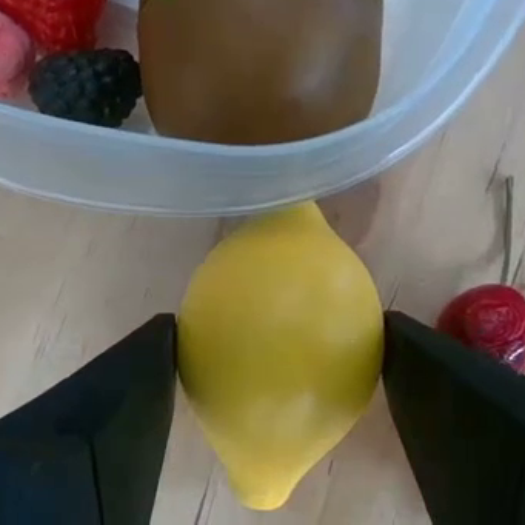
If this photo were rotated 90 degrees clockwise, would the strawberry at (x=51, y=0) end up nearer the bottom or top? top
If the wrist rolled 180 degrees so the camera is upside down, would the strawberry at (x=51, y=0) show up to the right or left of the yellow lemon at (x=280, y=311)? right
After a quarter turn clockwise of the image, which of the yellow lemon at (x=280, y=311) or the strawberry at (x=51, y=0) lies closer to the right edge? the strawberry
